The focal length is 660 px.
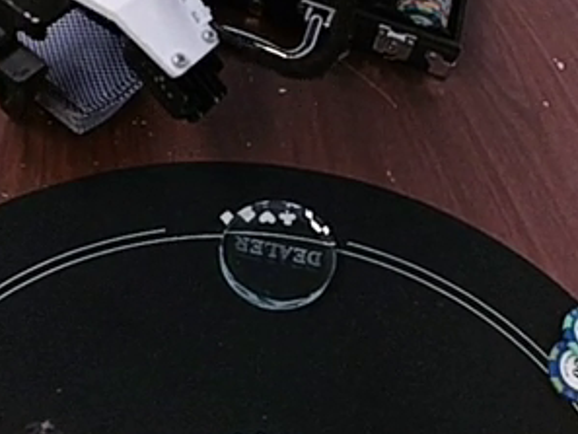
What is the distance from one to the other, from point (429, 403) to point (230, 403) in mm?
98

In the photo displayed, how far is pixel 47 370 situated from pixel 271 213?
0.15 meters

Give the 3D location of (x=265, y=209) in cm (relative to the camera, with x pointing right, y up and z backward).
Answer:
(-1.3, 0.4, -36.6)

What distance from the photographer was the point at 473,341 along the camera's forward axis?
34.3cm

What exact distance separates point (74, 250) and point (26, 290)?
3.4cm

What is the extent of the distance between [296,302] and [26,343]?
0.451 ft

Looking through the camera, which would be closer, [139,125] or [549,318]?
[549,318]

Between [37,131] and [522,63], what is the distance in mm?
359

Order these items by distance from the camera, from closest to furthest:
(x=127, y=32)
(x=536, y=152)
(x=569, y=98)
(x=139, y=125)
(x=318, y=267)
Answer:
1. (x=127, y=32)
2. (x=318, y=267)
3. (x=139, y=125)
4. (x=536, y=152)
5. (x=569, y=98)

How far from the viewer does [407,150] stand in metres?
0.41

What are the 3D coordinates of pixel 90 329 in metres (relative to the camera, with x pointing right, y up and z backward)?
(-0.097, -0.057, -0.314)

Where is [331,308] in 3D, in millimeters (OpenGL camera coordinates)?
(22, -48, -343)

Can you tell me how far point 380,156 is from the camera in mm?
408

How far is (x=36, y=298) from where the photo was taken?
31.7cm

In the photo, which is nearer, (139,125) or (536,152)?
(139,125)

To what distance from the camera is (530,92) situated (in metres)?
0.47

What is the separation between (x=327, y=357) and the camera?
327 millimetres

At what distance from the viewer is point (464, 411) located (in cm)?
32.1

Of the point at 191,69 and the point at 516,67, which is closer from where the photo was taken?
the point at 191,69

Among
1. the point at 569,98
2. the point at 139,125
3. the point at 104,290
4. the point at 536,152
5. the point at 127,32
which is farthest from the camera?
the point at 569,98

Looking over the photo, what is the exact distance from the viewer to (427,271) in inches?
14.32

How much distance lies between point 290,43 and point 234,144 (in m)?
0.10

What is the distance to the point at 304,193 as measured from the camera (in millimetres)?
379
